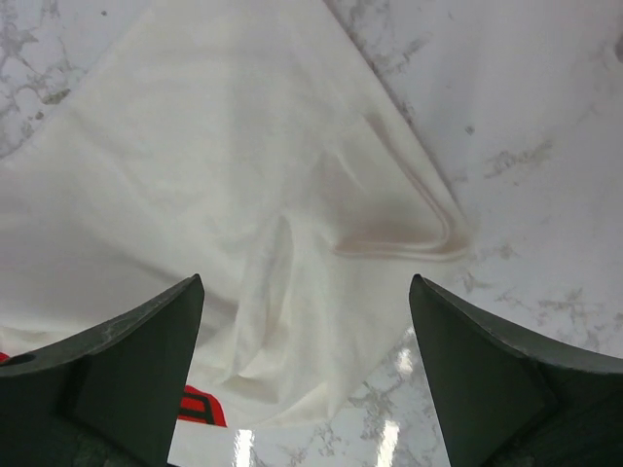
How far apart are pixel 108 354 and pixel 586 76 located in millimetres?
250

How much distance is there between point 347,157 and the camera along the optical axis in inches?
9.37

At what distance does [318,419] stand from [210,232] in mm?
163

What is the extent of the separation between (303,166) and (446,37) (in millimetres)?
110

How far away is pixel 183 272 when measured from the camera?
0.933 feet

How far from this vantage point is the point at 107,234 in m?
0.292

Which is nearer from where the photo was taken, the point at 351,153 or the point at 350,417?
the point at 351,153

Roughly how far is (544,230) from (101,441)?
0.773ft

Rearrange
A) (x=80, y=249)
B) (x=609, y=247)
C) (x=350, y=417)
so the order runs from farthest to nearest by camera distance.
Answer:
1. (x=80, y=249)
2. (x=350, y=417)
3. (x=609, y=247)

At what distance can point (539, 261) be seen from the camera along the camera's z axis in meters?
0.226

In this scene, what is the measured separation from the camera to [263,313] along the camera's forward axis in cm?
27.7

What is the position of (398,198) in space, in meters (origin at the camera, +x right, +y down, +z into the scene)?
(0.055, -0.022, 0.237)

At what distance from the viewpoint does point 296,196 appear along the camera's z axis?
0.251 metres

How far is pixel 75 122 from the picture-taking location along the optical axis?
0.276m

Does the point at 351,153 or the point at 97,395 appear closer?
the point at 97,395

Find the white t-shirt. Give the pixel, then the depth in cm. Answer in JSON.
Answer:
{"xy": [243, 195], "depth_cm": 25.9}

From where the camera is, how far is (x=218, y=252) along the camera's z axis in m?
0.273

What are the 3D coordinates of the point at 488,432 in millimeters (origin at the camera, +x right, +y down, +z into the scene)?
(41, 45, 86)
